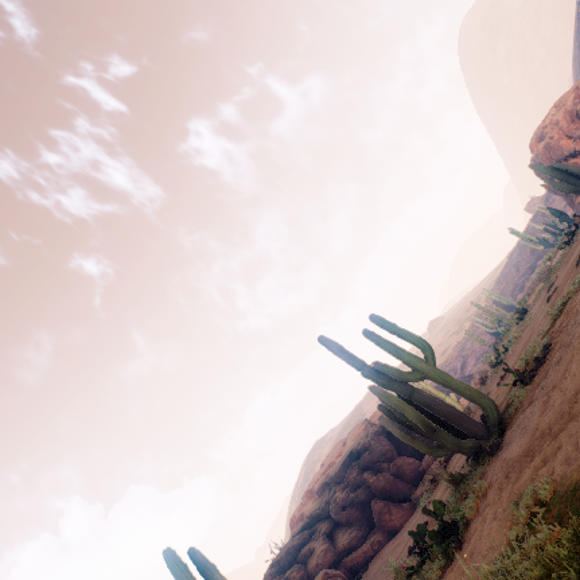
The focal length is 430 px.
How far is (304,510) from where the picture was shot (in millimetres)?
22789

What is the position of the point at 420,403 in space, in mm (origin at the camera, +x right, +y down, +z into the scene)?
(2596, 2235, 8850)

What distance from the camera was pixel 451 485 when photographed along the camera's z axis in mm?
8515

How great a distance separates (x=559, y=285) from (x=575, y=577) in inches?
505

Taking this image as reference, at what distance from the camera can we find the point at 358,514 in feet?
60.5

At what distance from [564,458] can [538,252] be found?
6965cm

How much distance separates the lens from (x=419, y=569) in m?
7.42

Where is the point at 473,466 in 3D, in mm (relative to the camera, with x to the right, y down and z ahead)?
(3316, 3183, 8154)

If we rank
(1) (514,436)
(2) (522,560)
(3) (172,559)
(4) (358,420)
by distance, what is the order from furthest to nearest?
(4) (358,420) → (3) (172,559) → (1) (514,436) → (2) (522,560)

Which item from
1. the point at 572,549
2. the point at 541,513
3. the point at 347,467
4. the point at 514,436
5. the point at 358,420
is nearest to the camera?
the point at 572,549

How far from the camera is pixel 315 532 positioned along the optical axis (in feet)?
65.6

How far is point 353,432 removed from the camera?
25059 millimetres

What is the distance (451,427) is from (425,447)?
3.22 ft

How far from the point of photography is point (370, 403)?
81.7m

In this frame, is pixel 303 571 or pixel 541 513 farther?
pixel 303 571

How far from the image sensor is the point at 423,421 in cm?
803

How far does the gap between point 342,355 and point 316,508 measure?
14417 mm

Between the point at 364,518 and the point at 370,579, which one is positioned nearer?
the point at 370,579

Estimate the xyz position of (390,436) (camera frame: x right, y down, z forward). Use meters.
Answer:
(4.48, 6.49, 19.74)

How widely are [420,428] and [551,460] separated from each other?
4.27 m

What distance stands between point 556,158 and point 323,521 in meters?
25.0

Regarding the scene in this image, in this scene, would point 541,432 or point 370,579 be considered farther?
point 370,579

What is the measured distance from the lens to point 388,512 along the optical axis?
17.1 metres
